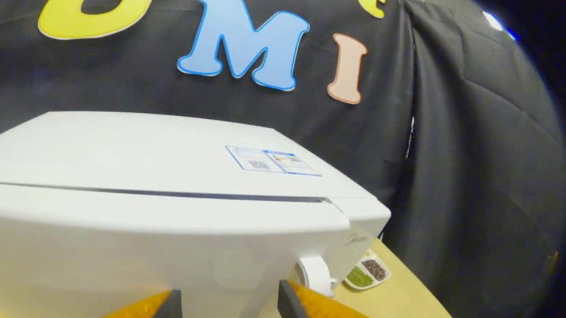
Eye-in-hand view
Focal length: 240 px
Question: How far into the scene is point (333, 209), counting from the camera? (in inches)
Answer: approx. 6.8 in

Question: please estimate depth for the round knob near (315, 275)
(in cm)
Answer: approx. 14.2 cm

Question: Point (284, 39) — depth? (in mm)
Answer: approx. 647 mm

